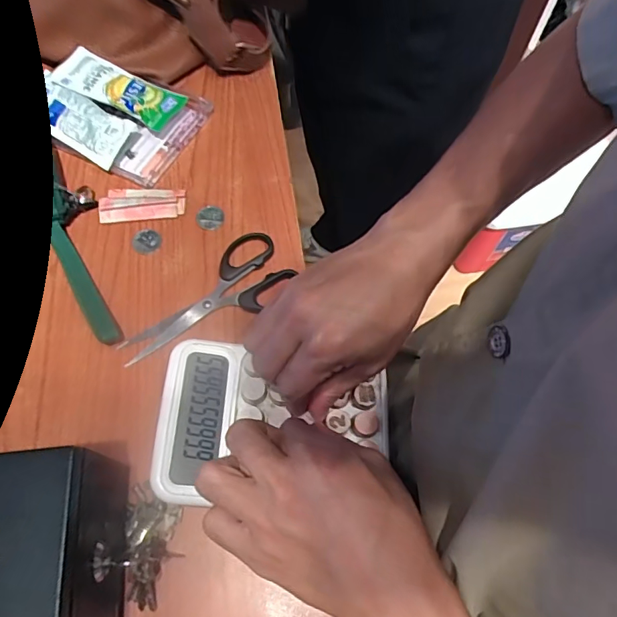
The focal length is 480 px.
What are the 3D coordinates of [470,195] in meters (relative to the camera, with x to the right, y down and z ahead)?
(0.099, -0.069, 0.293)

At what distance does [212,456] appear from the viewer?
318 millimetres

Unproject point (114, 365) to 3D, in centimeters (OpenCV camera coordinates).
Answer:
(-14.6, 4.3, 36.1)

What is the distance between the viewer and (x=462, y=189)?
0.971 ft

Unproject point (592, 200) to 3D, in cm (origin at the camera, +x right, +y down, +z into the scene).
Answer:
(13.3, -5.1, 22.5)

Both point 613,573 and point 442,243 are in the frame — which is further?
point 442,243

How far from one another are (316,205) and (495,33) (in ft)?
3.217

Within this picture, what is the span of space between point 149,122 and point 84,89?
0.216 ft

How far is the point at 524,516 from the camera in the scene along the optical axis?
0.210m

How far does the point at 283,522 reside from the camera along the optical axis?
0.751 feet

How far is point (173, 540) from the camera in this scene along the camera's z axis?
311mm

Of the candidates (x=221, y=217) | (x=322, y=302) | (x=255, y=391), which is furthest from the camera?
(x=221, y=217)

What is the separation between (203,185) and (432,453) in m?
0.302

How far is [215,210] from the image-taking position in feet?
1.372

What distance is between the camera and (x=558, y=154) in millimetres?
313

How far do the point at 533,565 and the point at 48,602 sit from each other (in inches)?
8.73

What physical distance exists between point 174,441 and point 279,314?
0.114 meters

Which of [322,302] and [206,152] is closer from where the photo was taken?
[322,302]

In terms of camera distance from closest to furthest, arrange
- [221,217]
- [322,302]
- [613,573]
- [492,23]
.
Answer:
[613,573] < [322,302] < [221,217] < [492,23]

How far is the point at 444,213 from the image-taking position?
29.1 centimetres

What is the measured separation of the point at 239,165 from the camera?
0.445 m

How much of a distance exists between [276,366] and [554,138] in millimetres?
227

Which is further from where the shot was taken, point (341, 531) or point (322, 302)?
point (322, 302)
